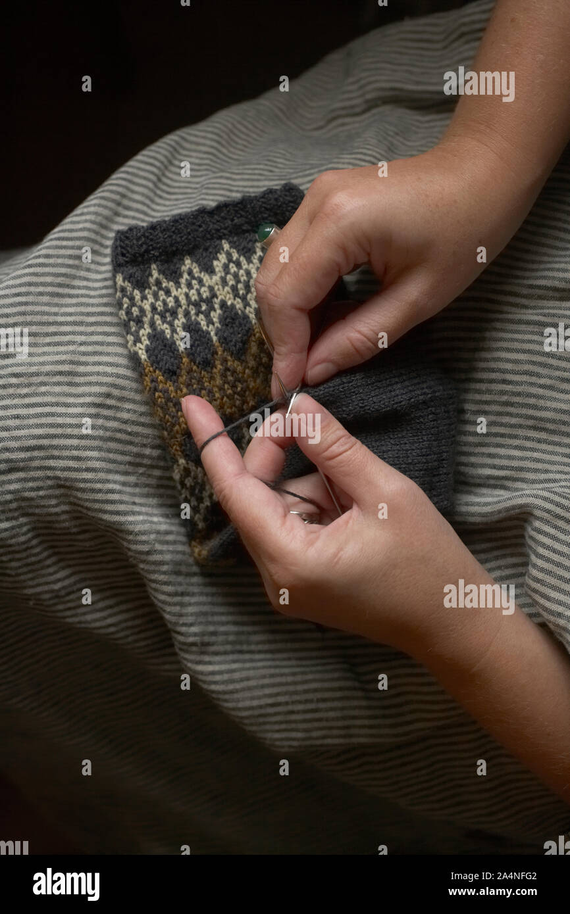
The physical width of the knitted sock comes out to 5in.
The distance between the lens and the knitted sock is 17in.
